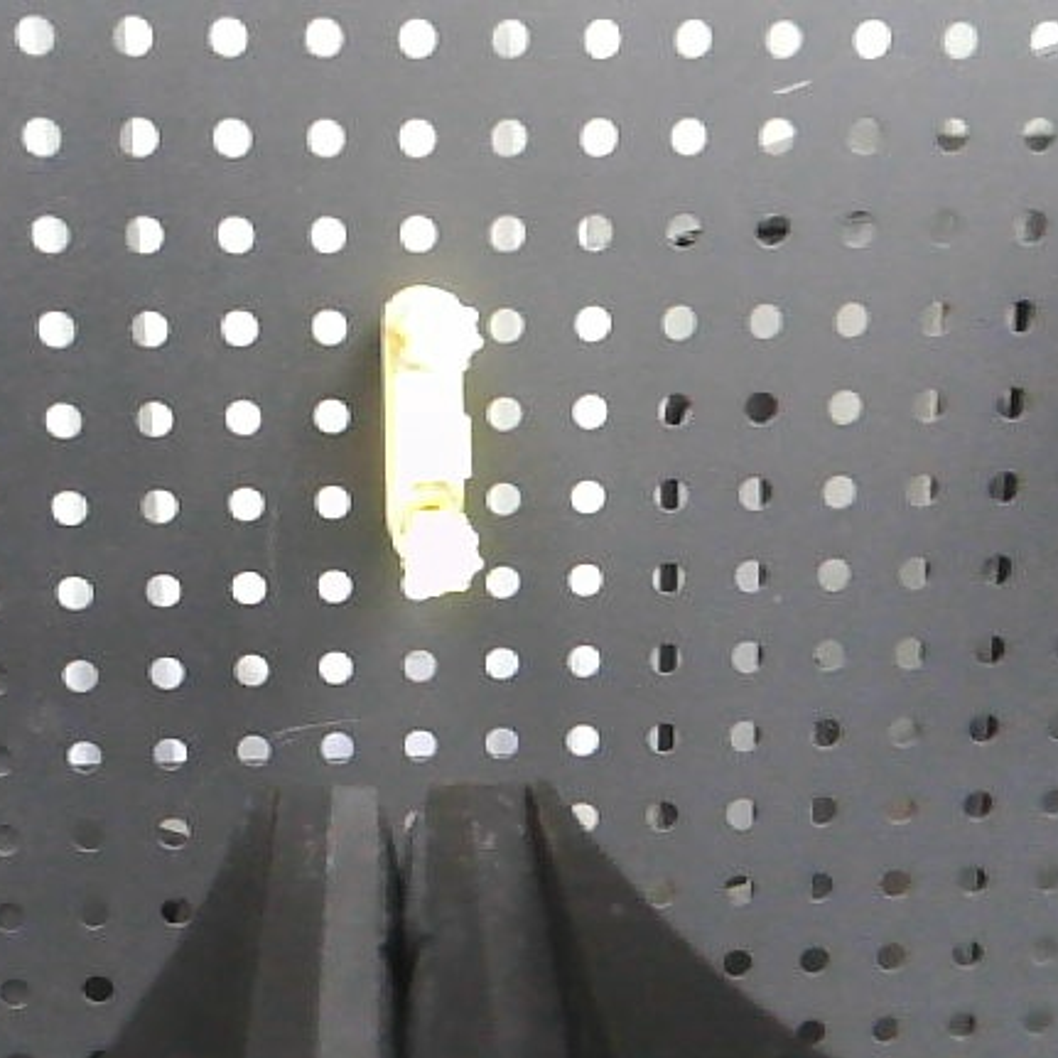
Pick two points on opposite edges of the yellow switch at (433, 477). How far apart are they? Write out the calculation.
Actual size ≈ 5.3 cm
Opposite edges: (433, 288), (433, 595)
Size in pixels = 595 - 288 = 307 px
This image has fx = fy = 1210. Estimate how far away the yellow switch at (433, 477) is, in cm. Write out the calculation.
Depth = focal length × actual size / size in pixels = 1210 × 5.3 / 307 = 20.9 cm
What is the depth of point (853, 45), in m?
0.21
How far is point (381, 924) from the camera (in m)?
0.09
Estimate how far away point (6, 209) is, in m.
0.21
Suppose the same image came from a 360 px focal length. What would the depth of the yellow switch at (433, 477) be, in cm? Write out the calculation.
Depth = focal length × actual size / size in pixels = 360 × 5.3 / 307 = 6.2 cm
